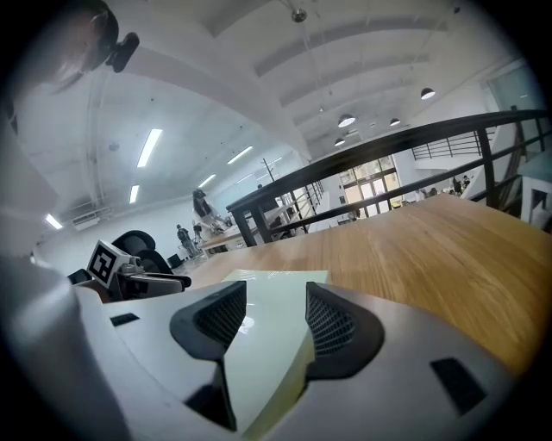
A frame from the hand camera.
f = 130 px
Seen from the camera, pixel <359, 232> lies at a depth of 359 millimetres.
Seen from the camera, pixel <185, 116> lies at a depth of 2397 millimetres.
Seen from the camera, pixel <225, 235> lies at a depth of 1524 millimetres.
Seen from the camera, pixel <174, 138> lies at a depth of 2848 millimetres.
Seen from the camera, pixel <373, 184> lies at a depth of 6393 millimetres.
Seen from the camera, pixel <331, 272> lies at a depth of 257 millimetres.
